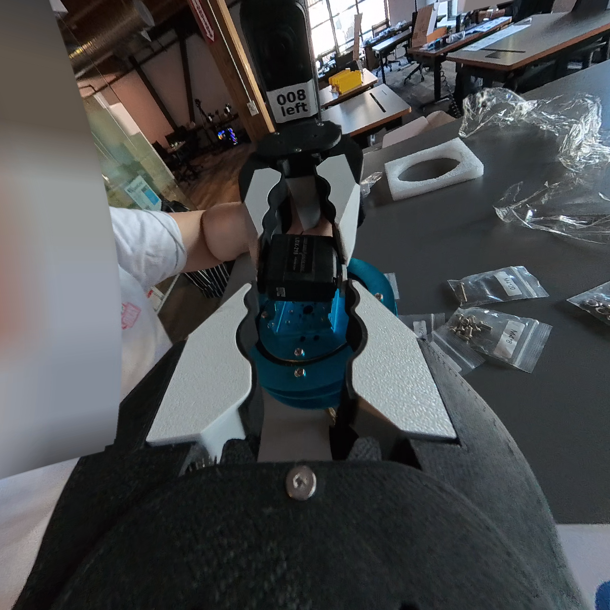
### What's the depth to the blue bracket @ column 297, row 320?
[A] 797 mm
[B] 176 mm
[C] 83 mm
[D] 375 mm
B

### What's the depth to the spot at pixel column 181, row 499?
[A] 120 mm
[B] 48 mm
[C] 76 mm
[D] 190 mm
B

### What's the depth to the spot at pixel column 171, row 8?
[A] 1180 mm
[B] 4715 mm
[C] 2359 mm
B

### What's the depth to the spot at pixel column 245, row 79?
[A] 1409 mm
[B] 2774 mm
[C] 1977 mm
B

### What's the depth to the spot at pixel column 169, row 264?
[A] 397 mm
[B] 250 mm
A

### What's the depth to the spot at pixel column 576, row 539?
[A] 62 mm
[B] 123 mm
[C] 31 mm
B

